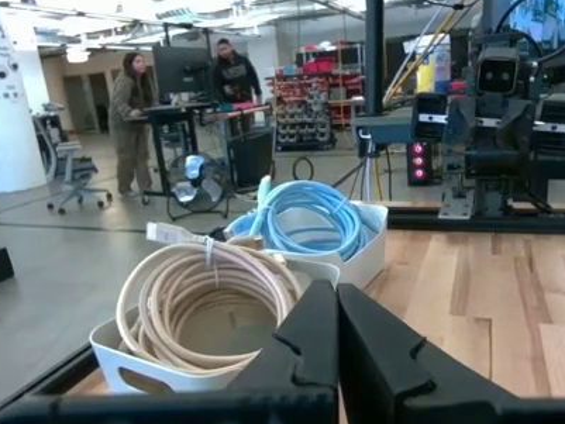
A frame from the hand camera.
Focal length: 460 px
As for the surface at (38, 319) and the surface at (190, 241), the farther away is the surface at (38, 319).
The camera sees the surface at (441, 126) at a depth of 57.6 cm.
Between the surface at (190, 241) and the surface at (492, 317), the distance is 31.6 cm.
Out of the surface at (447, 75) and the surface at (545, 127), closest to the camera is the surface at (545, 127).
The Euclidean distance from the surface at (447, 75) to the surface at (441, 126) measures 78.8 cm.
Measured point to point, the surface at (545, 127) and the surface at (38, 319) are 237.0 cm apart.
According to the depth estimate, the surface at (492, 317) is 46.2 cm from the camera.
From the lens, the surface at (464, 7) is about 112.9 cm away.
